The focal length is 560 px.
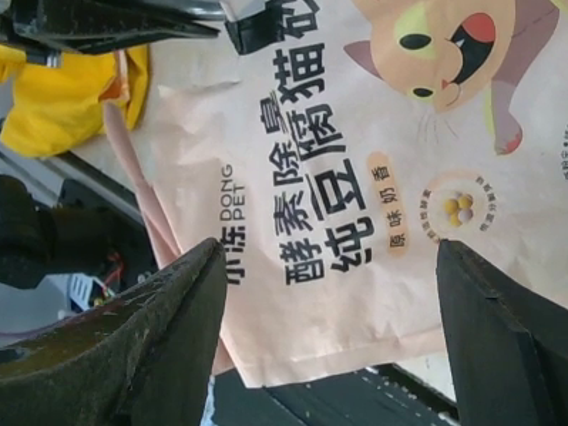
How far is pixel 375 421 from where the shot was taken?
1.186 ft

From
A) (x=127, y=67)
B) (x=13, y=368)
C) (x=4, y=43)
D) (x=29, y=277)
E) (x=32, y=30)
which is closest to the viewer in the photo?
(x=13, y=368)

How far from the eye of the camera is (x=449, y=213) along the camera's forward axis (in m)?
0.25

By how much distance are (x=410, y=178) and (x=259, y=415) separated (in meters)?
0.25

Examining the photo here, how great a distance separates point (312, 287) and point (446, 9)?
14.5 cm

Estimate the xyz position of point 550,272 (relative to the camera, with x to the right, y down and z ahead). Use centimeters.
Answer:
(11.8, 2.7, 23.9)

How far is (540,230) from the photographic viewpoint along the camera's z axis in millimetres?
238

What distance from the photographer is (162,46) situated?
0.54m

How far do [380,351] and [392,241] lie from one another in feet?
0.17

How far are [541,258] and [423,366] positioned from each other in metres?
0.13

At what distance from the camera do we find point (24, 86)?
25.90 inches

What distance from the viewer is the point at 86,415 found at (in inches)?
2.73

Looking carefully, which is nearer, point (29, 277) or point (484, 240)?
point (484, 240)

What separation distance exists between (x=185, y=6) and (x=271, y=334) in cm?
18.4

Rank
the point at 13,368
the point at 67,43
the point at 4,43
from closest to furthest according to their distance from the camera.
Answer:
the point at 13,368
the point at 4,43
the point at 67,43

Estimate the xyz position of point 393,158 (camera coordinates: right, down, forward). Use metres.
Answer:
(0.052, -0.026, 0.261)

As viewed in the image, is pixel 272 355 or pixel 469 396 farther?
pixel 272 355

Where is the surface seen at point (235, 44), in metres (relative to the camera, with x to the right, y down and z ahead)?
(-0.024, -0.085, 0.282)

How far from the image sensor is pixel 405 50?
248mm

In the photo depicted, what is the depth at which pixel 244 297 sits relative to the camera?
289 mm

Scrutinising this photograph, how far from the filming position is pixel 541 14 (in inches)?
8.96

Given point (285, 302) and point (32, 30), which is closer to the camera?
point (32, 30)

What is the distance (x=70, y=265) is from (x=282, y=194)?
31.0 centimetres
